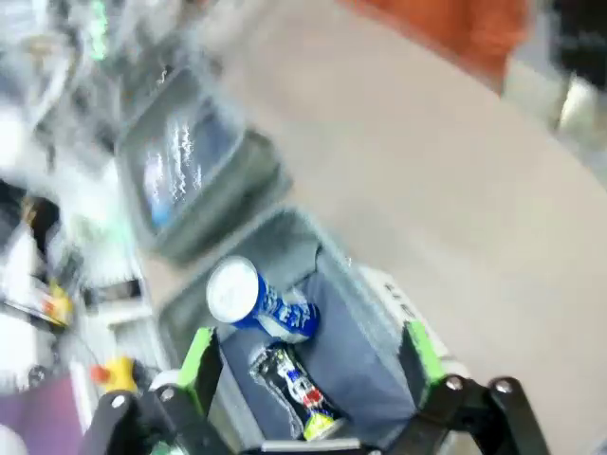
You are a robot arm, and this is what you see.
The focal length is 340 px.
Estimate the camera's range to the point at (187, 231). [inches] approx. 17.0 inches
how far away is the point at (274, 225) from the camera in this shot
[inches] approx. 14.6 inches
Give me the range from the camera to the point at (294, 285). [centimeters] approx. 40.3 centimeters
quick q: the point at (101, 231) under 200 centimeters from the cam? yes
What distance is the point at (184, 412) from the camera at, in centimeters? approx. 8.5 centimeters
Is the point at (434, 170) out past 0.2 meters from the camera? yes
